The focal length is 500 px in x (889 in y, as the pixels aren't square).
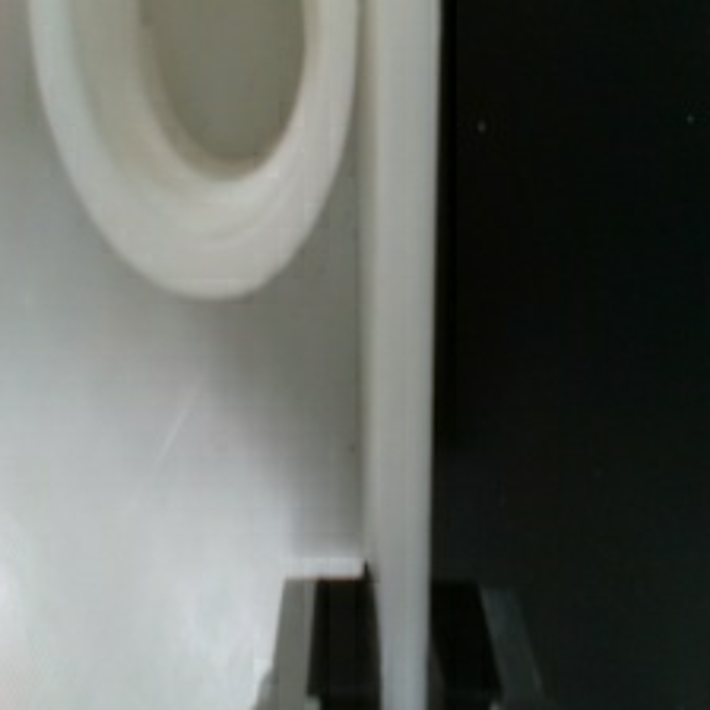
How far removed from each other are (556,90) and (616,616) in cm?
6.9

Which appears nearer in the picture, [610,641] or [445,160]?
[445,160]

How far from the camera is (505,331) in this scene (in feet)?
0.328

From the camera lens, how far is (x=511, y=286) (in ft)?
0.323

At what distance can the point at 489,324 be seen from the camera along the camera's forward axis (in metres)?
0.099

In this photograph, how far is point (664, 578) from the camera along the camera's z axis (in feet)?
0.377

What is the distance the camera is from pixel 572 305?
101 millimetres

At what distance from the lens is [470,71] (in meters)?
0.091

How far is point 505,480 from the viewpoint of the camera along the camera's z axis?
0.348ft

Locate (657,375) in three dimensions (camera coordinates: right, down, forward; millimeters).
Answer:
(63, 3, 106)

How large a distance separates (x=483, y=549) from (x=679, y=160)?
5.9 cm

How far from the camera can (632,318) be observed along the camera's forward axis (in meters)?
0.103

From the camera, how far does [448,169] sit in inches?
3.72

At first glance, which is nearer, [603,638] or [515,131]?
[515,131]

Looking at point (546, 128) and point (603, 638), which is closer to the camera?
point (546, 128)

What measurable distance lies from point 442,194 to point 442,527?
39mm

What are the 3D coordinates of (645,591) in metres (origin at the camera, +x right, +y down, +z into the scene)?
(0.065, 0.031, 0.115)

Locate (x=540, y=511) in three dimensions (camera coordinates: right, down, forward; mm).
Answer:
(39, 20, 108)

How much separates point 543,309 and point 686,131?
0.033 m
